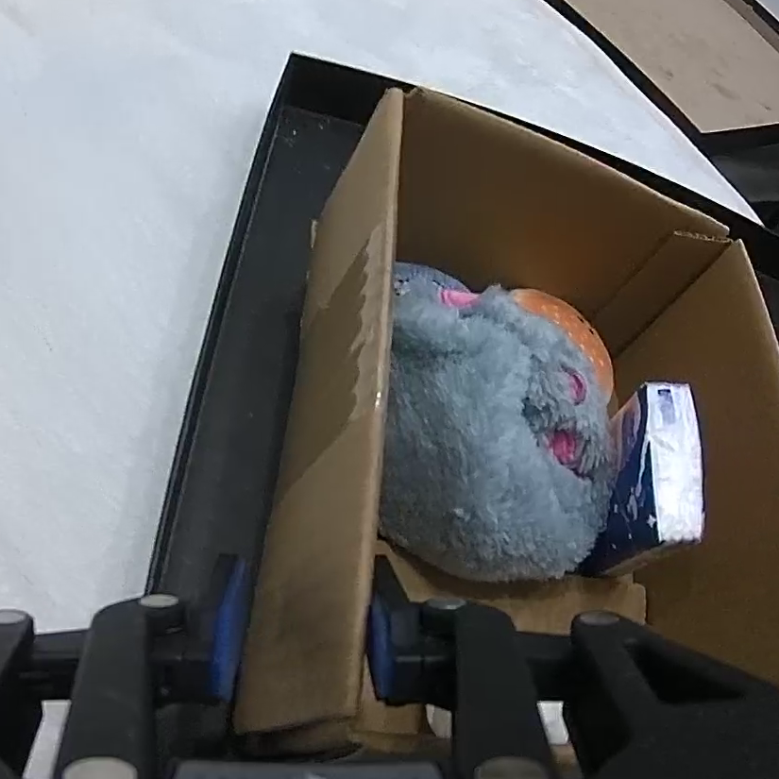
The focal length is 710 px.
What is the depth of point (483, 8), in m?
0.485
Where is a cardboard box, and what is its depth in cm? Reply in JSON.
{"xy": [448, 185], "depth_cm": 23.3}
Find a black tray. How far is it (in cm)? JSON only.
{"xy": [217, 505], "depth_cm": 22.5}
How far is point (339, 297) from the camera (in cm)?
18.6
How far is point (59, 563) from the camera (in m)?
0.204
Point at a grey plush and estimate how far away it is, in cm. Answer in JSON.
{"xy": [480, 497], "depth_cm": 18.4}
